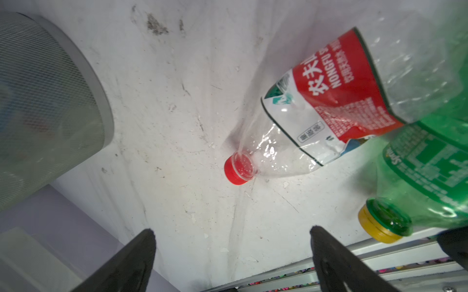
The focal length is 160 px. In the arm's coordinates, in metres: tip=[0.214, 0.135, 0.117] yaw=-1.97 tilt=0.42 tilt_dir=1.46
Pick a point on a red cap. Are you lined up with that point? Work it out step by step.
Red cap: pixel (233, 177)
Going straight down, the gripper lands at: (258, 162)
Error right in the picture ≈ -0.026 m
Error up in the picture ≈ -0.029 m
Picture right, in the arm's axes = (cos(yaw), sin(yaw)) = (cos(-1.97), sin(-1.97)) = (-0.389, -0.921)
Picture up, in the arm's axes = (-sin(yaw), cos(yaw)) = (0.921, -0.389)
Move = error right · picture right + error up · picture up = -0.026 · (-0.389, -0.921) + (-0.029) · (0.921, -0.389) = (-0.017, 0.035) m
New position = tip + move = (0.214, 0.135) + (-0.017, 0.035) = (0.197, 0.170) m
Distance to move = √((-0.017)² + 0.035²) = 0.039 m
Lined up (within 0.02 m)? 0.039 ≥ 0.02, so no
